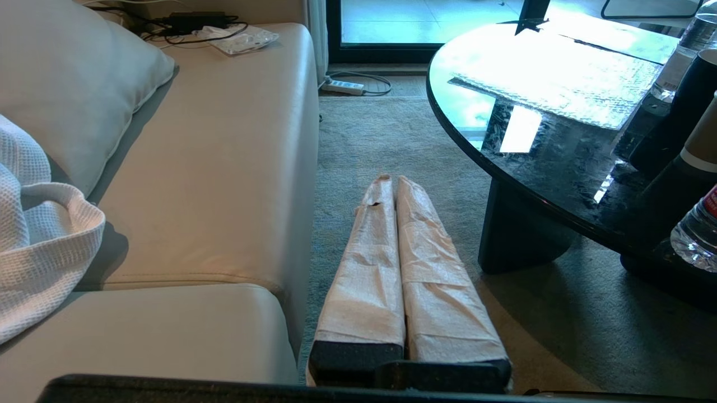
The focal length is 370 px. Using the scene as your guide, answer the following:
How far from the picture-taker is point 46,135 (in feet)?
1.35

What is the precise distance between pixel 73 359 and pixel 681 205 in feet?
2.25

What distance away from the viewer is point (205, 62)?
2.362 ft

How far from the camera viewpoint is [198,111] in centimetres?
59.4

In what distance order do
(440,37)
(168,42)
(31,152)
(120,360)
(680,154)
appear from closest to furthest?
(120,360) → (31,152) → (680,154) → (168,42) → (440,37)

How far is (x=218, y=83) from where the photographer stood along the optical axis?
0.66 meters

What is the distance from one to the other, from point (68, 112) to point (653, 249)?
2.312ft

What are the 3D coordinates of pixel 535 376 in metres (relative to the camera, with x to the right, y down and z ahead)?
(0.358, 0.336, 0.724)

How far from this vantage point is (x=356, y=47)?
1.78 metres

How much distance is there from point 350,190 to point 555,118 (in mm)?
640

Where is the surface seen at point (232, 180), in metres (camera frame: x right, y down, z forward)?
(-0.167, -0.039, 0.492)

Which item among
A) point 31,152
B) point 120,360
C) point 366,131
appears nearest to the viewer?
point 120,360

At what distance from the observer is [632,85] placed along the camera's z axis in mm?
687

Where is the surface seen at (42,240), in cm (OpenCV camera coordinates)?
(-31.3, 3.1, 36.3)

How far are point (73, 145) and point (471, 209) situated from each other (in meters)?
0.93

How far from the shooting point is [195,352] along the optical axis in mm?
326

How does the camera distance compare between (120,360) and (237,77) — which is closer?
(120,360)

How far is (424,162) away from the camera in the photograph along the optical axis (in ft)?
4.04

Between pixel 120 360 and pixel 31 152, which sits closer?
pixel 120 360

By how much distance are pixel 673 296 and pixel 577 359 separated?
32.8cm

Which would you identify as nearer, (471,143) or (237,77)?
(471,143)

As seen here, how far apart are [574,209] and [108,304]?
0.53 metres

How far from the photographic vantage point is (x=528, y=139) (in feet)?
1.84
